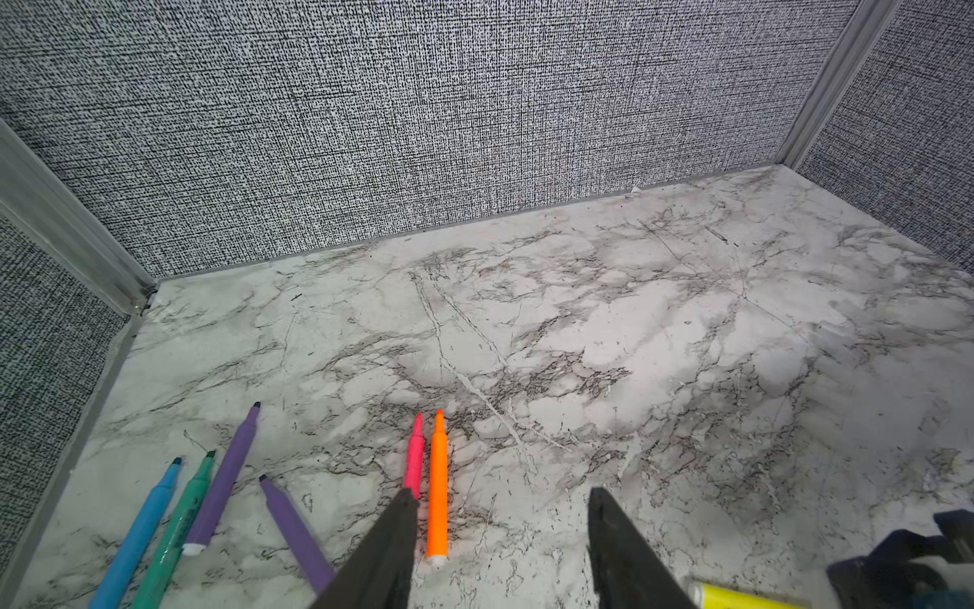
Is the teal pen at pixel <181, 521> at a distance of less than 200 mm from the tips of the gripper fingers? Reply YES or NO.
NO

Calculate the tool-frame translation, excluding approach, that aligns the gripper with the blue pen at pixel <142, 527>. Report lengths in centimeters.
28 cm to the left and 18 cm down

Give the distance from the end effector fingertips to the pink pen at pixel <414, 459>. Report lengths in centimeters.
around 24 cm

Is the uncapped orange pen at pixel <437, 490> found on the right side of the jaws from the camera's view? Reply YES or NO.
NO

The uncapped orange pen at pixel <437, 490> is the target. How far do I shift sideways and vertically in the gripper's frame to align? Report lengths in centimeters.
5 cm to the left and 17 cm down

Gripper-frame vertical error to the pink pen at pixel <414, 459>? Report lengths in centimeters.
16 cm down

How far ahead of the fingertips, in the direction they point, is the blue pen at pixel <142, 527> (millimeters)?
around 107 mm

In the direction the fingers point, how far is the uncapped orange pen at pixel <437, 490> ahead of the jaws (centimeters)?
around 13 cm

